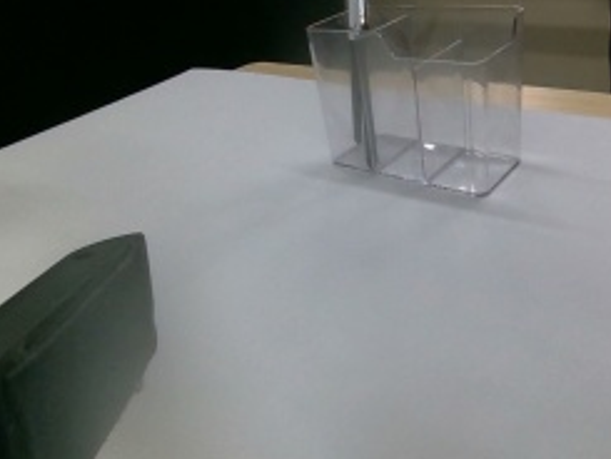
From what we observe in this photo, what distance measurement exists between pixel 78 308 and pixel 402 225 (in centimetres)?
26.1

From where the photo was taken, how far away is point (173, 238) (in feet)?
1.18

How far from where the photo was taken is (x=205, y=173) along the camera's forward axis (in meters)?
0.44

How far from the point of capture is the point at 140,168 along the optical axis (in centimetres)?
47.1

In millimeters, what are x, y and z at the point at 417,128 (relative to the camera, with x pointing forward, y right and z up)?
(330, 70, 63)

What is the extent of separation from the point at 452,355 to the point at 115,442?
14.4 centimetres

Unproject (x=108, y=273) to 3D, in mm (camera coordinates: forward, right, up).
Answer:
(80, -28, -6)

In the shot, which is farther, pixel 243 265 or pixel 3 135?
pixel 3 135

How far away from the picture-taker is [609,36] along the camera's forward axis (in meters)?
1.27

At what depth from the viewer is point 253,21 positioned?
1210 mm

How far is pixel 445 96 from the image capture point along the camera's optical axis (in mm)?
304

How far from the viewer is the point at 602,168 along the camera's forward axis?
32.7 cm

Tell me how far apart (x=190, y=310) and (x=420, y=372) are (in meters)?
0.13

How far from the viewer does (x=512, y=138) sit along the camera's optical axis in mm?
334

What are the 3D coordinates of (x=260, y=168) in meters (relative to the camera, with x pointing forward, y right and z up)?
(0.425, -0.034, 0.048)

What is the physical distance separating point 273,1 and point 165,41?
30.4cm

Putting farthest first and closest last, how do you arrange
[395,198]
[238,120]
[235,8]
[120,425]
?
[235,8] > [238,120] > [395,198] > [120,425]

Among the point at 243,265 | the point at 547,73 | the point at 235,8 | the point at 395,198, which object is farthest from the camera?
the point at 547,73

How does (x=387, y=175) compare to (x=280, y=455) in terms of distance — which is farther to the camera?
(x=387, y=175)

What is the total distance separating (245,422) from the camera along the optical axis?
0.733ft

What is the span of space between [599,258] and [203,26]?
3.351 feet

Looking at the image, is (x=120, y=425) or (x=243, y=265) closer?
(x=120, y=425)

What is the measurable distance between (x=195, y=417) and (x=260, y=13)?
1.14m
